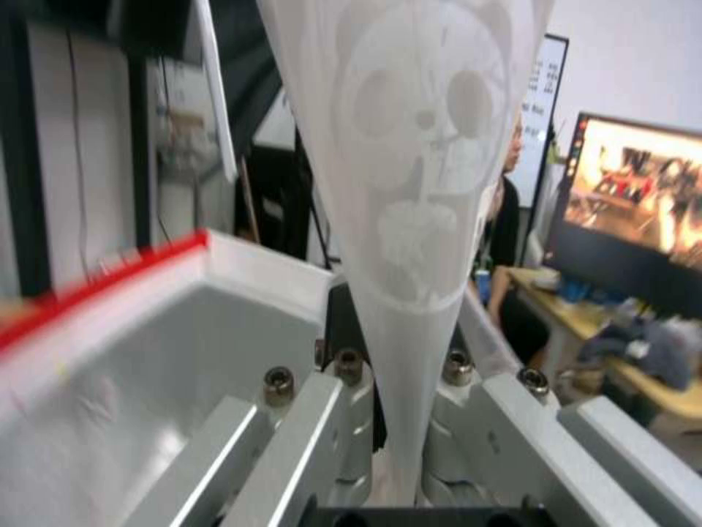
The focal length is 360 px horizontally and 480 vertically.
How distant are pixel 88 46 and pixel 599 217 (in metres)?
1.36

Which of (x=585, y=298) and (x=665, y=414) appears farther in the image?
(x=585, y=298)

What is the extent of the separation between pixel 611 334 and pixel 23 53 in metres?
1.41

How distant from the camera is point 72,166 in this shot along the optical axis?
0.79 metres

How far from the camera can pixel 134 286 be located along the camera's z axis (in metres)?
0.22

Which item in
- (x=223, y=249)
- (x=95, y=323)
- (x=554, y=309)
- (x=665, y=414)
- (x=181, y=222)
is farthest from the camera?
(x=181, y=222)

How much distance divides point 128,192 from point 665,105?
10.775ft

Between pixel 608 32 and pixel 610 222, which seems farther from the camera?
pixel 608 32

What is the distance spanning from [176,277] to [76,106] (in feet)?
2.49

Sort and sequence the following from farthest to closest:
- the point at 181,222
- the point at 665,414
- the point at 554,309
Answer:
the point at 181,222 > the point at 554,309 > the point at 665,414

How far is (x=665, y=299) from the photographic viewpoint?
0.98 m

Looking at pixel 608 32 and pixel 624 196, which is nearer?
pixel 624 196

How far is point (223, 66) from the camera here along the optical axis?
990 mm

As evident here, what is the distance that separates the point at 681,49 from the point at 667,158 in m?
2.17

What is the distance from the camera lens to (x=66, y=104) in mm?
738

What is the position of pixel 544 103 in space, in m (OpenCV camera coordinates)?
(1.284, -0.799, 2.342)

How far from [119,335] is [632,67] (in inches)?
124.83

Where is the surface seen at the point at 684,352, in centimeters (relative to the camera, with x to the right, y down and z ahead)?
(85.0, 17.1, 89.7)

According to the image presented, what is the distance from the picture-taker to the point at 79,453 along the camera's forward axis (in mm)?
184

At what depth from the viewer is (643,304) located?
1.01 metres

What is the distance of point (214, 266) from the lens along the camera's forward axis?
0.918 ft

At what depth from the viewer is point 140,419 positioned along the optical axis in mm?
231

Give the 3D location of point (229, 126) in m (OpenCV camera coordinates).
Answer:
(-0.357, -0.299, 1.027)
